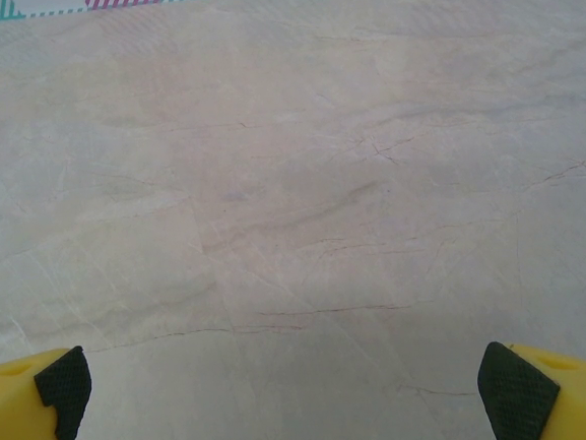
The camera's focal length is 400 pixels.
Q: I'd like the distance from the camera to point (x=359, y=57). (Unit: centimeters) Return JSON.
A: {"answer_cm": 28.4}
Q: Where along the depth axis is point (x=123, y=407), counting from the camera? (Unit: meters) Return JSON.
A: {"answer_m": 0.156}
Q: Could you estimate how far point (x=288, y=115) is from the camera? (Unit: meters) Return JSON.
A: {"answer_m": 0.255}
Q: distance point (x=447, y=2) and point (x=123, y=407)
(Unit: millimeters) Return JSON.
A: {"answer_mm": 348}
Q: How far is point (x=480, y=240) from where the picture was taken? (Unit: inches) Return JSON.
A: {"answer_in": 7.2}
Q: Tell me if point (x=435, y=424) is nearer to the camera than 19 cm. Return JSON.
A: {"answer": true}
